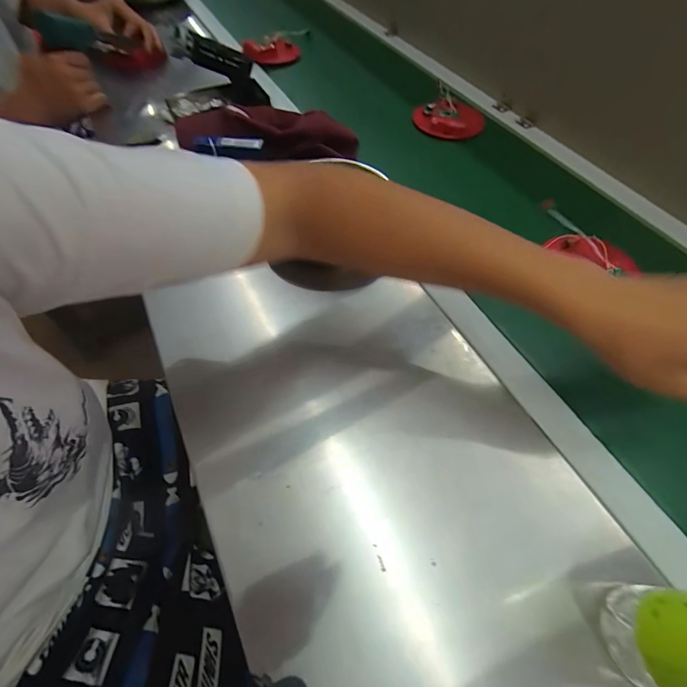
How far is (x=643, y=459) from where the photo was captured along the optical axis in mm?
365

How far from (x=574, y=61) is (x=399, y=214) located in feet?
1.992

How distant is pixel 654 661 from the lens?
0.662ft

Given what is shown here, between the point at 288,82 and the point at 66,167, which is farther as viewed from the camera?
the point at 288,82

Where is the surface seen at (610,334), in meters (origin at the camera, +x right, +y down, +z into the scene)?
(0.196, -0.007, 0.254)

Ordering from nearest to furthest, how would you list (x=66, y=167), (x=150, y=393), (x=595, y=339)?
(x=66, y=167) < (x=595, y=339) < (x=150, y=393)

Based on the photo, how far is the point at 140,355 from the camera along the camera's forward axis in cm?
47.8

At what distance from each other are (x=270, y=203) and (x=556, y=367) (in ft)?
1.155

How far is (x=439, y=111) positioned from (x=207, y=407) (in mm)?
636

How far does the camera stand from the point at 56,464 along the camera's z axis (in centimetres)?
24.6

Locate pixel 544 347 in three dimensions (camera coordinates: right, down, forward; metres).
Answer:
(0.228, 0.004, 0.392)

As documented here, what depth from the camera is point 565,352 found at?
0.385 m

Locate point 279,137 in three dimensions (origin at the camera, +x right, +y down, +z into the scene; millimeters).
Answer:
(-91, -294, 494)

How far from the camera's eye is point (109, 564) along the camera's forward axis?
1.195 ft

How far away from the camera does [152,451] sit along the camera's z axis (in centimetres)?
44.2

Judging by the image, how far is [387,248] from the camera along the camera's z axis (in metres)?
0.273

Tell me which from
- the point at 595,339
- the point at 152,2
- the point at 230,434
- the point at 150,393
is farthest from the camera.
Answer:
the point at 152,2

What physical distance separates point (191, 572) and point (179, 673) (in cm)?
9.3

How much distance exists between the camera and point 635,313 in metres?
0.243

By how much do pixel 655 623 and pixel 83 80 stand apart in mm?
1048

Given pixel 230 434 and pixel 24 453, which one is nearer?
pixel 24 453

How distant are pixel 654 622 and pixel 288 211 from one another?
1.198ft
